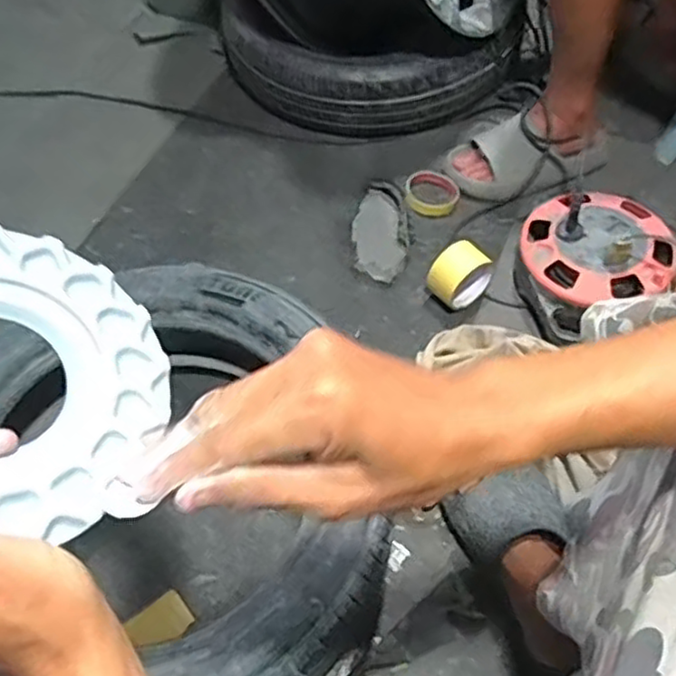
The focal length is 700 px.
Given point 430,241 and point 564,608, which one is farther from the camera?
point 430,241

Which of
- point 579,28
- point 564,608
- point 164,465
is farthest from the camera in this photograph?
point 579,28

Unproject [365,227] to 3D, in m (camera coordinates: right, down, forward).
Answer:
(0.044, -0.174, 1.103)

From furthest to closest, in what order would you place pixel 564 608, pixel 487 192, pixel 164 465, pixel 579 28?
pixel 487 192
pixel 579 28
pixel 564 608
pixel 164 465

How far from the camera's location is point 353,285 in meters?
1.01

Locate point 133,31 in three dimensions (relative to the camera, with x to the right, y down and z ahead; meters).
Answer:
(-0.407, -0.611, 1.387)

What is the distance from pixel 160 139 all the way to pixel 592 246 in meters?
0.76

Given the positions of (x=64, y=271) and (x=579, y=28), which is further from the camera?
(x=579, y=28)

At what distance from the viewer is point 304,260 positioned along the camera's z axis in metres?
1.02

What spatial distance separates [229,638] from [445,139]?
2.962ft

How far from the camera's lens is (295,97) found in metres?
1.17

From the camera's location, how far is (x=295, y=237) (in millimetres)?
1046

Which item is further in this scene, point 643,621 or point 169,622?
point 169,622

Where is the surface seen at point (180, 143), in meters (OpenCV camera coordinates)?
(-0.276, -0.342, 1.223)

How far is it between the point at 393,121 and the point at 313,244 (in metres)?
0.28

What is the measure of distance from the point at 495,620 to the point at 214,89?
100.8 cm

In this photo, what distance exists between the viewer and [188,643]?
2.036 ft

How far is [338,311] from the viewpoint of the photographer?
975mm

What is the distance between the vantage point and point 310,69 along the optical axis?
1.12 metres

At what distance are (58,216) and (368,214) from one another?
1.675 feet

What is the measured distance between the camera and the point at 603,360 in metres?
0.32

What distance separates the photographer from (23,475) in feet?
1.03

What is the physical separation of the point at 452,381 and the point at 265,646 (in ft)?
1.30
